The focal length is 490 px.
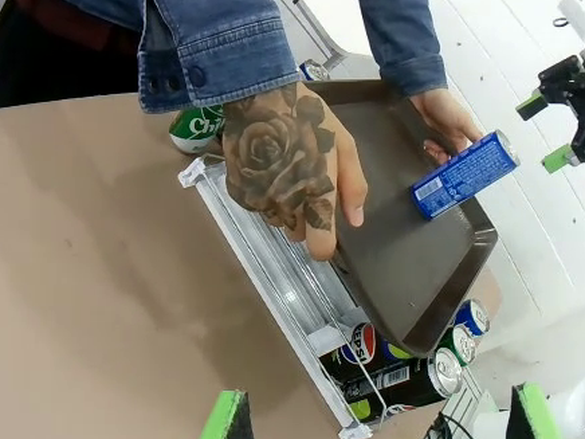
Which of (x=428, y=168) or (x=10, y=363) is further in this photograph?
(x=428, y=168)

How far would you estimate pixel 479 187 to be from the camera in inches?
21.32

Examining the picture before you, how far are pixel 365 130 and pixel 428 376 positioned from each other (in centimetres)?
31.8

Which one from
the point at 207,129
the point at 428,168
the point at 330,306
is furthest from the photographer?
the point at 428,168

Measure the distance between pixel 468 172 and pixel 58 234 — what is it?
1.459ft

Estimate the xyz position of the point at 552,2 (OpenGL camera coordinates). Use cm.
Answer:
(90.0, 77.9, -142.6)

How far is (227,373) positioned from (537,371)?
1830 mm

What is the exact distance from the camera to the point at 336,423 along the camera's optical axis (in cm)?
53.9

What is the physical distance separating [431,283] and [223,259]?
9.49 inches

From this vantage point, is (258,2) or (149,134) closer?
(258,2)

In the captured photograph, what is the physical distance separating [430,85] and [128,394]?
55.6 cm

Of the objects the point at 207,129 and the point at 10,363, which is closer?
the point at 10,363

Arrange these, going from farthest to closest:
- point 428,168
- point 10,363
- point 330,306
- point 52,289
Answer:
1. point 428,168
2. point 330,306
3. point 52,289
4. point 10,363

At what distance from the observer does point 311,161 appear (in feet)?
1.20

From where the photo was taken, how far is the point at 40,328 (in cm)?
37.1

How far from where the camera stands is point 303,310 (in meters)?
0.58

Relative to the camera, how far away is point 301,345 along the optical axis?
55.2 centimetres

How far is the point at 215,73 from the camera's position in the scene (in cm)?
36.2

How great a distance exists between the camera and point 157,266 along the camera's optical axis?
485 mm

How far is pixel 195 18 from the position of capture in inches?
13.84

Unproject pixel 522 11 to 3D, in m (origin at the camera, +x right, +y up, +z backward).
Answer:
(0.812, 0.756, -1.502)

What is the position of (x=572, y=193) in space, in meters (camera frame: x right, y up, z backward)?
(1.021, 0.106, -1.582)

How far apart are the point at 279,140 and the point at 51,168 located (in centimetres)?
24.9
